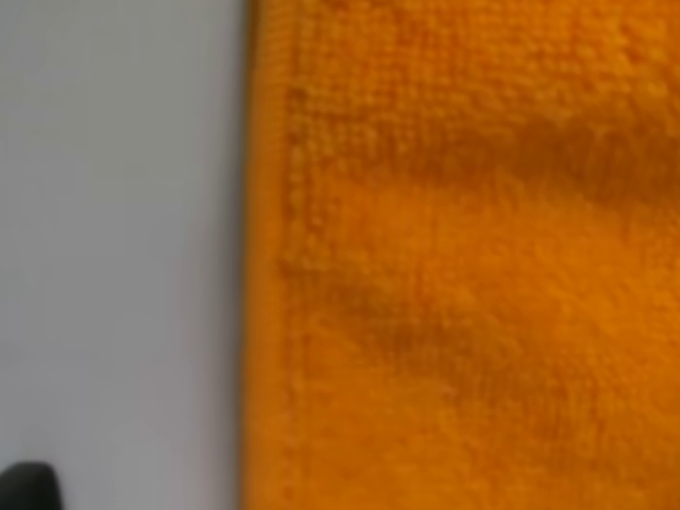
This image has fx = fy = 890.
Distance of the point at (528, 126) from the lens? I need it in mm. 97 millimeters
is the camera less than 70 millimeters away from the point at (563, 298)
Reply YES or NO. NO
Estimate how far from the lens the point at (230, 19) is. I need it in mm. 101 millimeters
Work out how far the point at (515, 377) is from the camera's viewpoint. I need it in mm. 107 millimeters
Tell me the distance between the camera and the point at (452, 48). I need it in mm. 96 millimeters
